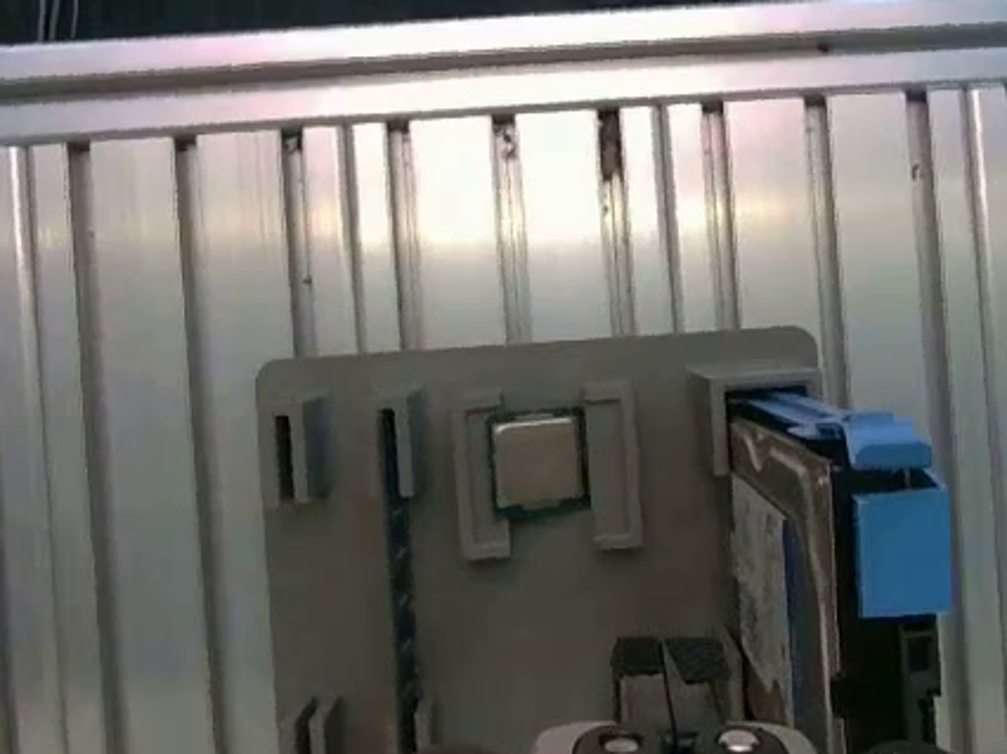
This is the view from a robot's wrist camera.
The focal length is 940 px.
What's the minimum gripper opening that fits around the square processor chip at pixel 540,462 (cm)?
3.1 cm

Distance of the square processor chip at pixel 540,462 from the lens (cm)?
33.6 cm

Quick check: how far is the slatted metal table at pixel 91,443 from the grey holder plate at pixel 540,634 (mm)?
183 mm

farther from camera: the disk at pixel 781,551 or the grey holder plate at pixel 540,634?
the grey holder plate

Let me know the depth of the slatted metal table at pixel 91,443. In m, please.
0.349 m

